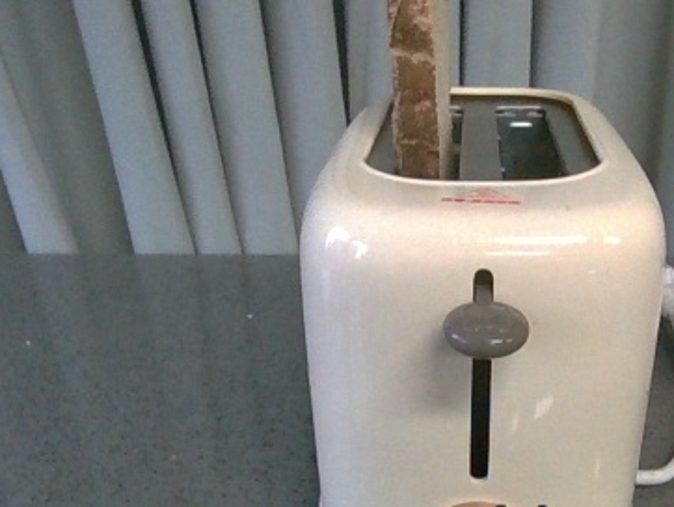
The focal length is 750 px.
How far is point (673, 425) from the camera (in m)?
0.40
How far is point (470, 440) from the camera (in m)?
0.25
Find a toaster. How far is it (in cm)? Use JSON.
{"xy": [483, 302], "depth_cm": 21.5}
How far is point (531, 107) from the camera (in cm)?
38.1
